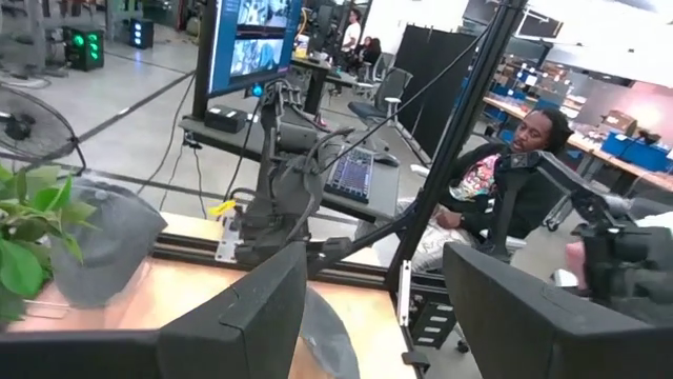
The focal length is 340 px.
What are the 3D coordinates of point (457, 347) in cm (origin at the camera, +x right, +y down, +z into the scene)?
(65.1, 84.9, 185.4)

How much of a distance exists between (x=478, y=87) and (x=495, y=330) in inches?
26.15

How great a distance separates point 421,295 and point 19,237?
82.6 cm

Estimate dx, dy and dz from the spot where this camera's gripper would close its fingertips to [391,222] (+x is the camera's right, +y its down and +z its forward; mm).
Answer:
(113, 50, 688)

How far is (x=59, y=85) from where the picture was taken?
3514 millimetres

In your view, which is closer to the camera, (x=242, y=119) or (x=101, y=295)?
(x=101, y=295)

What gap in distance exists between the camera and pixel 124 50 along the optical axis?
514.1 cm

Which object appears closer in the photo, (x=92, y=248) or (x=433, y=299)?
(x=92, y=248)

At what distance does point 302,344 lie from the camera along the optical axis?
66.9 cm

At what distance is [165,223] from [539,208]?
150.6 cm

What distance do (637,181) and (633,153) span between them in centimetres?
26.1

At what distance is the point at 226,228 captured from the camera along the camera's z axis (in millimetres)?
889

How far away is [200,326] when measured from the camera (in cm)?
5.9

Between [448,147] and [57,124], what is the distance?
2420 millimetres

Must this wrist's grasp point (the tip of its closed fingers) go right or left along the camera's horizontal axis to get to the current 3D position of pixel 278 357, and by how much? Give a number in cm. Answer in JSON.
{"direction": "left", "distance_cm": 2.4}

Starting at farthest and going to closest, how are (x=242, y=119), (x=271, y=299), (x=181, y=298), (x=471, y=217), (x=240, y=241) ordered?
(x=471, y=217), (x=242, y=119), (x=240, y=241), (x=181, y=298), (x=271, y=299)

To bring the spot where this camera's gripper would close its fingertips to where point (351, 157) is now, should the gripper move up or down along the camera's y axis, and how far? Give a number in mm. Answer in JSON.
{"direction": "up", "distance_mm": 167}

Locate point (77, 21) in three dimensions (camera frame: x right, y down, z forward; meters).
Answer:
(-3.123, -2.041, 4.016)

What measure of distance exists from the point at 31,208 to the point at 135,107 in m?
3.886

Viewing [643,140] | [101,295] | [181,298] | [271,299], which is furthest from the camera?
[643,140]

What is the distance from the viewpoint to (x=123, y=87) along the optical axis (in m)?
3.967

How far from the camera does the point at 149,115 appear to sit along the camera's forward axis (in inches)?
137.70

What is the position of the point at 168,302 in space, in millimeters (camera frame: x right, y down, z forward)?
(-339, 218, 673)

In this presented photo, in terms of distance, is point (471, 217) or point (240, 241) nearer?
point (240, 241)

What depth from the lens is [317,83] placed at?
3.422 m

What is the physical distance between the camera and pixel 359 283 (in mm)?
865

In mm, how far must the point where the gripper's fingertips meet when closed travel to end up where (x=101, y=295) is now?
573
